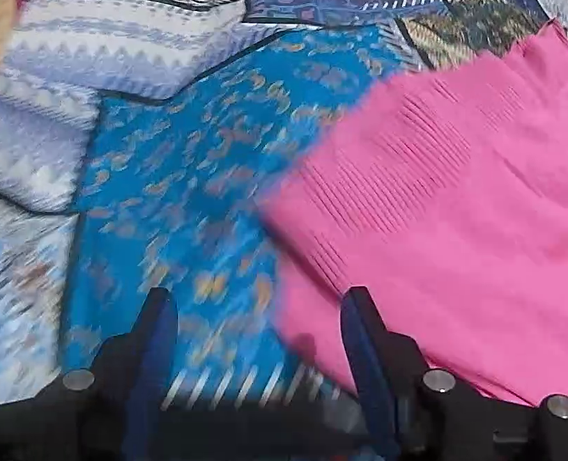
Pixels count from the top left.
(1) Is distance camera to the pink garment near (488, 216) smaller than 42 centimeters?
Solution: yes
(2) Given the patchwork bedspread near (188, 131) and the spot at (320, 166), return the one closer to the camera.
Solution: spot at (320, 166)
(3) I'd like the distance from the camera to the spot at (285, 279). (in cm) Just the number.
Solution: 18.0
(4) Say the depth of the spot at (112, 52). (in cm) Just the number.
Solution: 31.1
